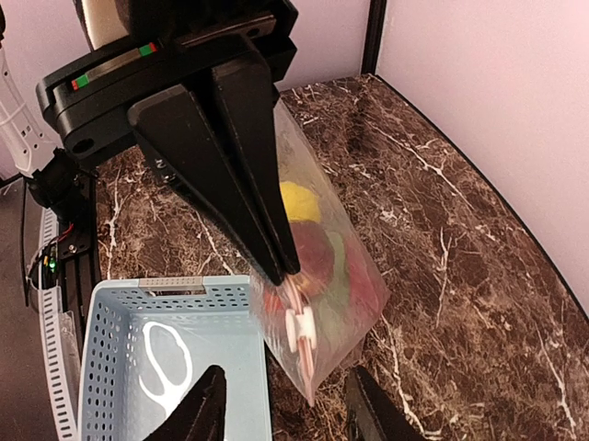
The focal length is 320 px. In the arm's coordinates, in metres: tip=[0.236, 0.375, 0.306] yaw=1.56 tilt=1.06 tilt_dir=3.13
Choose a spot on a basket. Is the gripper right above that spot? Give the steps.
Basket: pixel (152, 344)
Where the gripper would land: (285, 406)
Gap right in the image ≈ -0.178 m
Gap up in the image ≈ 0.071 m
Image right, in the arm's axes = (cos(yaw), sin(yaw)) = (cos(1.56), sin(1.56)) = (0.011, 1.000)
Image up, in the arm's axes = (-sin(yaw), cos(yaw)) = (-1.000, 0.011)
Move = gap right × image right + gap up × image up = -0.178 × (0.011, 1.000) + 0.071 × (-1.000, 0.011) = (-0.073, -0.177) m
Goal = tip + move = (0.236, 0.375) + (-0.073, -0.177) = (0.163, 0.198) m
Distance to move = √((-0.073)² + (-0.177)²) = 0.191 m
Lined up (within 0.02 m)? 0.191 ≥ 0.02, so no
